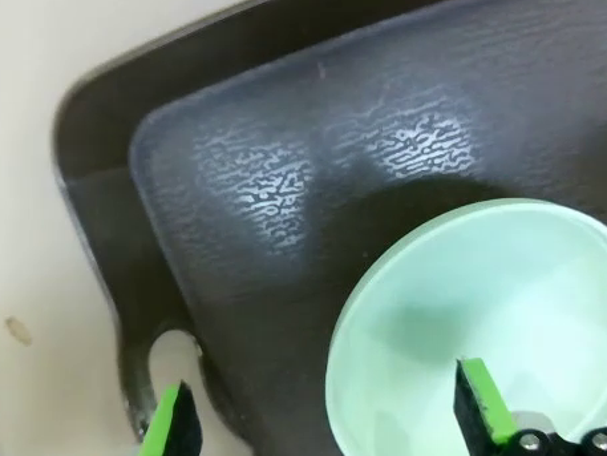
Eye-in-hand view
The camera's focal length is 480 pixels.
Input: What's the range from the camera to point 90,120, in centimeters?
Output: That's 16.1 cm.
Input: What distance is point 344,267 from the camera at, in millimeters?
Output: I'd estimate 184 mm.
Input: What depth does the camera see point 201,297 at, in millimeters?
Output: Roughly 181 mm from the viewpoint.
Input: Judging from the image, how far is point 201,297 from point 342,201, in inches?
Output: About 2.5 in apart.
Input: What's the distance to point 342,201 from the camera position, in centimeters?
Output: Point 342,201 sits about 17.7 cm away.
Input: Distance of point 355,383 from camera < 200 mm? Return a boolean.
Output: true
